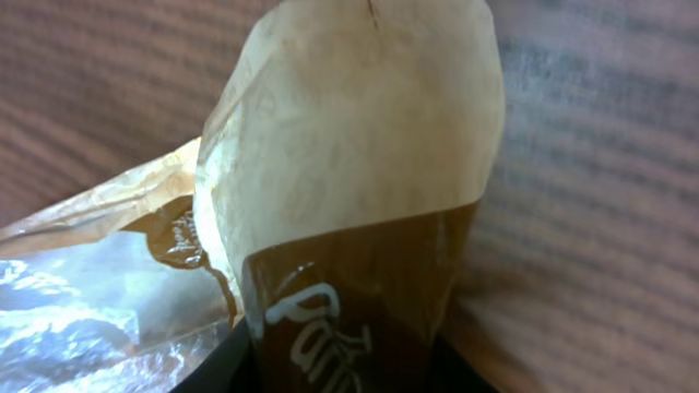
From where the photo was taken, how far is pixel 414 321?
6.8 cm

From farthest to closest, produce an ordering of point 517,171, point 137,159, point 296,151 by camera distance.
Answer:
point 137,159 > point 517,171 > point 296,151

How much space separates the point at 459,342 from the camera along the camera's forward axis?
106mm

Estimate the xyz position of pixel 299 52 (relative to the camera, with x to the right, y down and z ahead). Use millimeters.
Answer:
(-9, -28, 71)

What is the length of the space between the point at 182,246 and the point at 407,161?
0.245 ft

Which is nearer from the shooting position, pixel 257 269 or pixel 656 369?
pixel 257 269

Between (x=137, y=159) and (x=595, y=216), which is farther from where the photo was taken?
(x=137, y=159)

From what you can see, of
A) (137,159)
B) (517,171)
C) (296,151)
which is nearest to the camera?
(296,151)

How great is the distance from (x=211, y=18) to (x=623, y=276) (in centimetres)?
13.0

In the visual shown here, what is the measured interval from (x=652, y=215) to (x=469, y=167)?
4.8 cm

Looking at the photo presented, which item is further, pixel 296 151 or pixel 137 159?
pixel 137 159

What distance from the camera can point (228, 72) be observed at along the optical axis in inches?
3.91

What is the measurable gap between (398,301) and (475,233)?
0.132 ft

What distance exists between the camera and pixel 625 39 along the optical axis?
7.9cm

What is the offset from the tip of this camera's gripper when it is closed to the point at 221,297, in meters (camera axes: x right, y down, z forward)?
(-0.039, -0.003, 0.015)

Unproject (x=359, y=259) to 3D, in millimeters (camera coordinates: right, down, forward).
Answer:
(3, 12, 67)

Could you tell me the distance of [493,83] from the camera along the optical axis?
0.085 m

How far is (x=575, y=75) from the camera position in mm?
83

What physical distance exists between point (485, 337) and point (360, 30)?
9.1 centimetres

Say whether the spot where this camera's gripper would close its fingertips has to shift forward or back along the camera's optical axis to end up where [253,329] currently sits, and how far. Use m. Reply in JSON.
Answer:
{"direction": "back", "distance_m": 0.024}

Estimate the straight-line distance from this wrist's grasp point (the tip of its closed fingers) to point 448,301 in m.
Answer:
0.032

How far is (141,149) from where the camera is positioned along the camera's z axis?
0.111 meters

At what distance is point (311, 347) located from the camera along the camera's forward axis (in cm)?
6.5

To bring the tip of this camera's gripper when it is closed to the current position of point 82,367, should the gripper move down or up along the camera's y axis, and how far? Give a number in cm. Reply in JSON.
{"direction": "down", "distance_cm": 2.6}

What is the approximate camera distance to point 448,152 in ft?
0.258

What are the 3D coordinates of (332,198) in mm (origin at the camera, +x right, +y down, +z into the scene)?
(-3, 1, 69)
